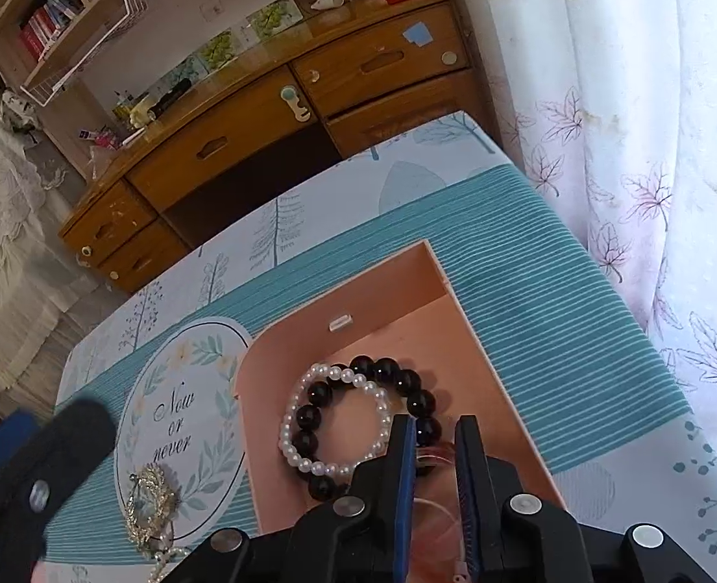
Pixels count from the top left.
Give me the range from the camera to the surface at 214,23.

105.3 cm.

Which one is less deep in the scene, the surface at 160,570 or the surface at 710,516?

The surface at 710,516.

Compare the surface at 144,157 with the surface at 135,424: which one is closer to the camera?

The surface at 135,424.

Give the depth of the surface at 355,324 relative to the camera.

24.4 cm.

How far is the surface at 160,570 to the surface at 112,375?

25.4 cm.

what is distance of the surface at 112,375 to the camera

40.4 cm.

